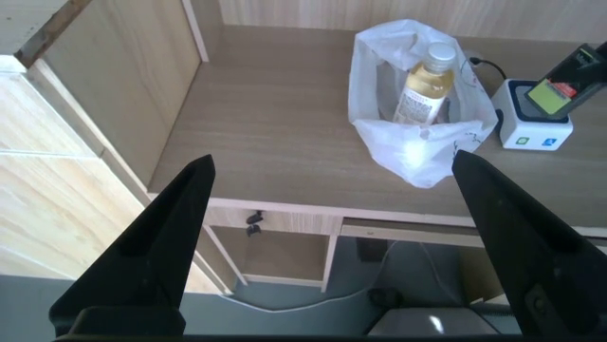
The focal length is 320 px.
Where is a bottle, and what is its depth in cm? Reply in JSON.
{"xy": [429, 84], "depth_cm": 44.3}
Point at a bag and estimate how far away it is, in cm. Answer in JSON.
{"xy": [413, 150], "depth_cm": 43.7}
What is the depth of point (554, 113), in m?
0.501
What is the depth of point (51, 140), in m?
0.383
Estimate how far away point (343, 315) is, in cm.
107.3
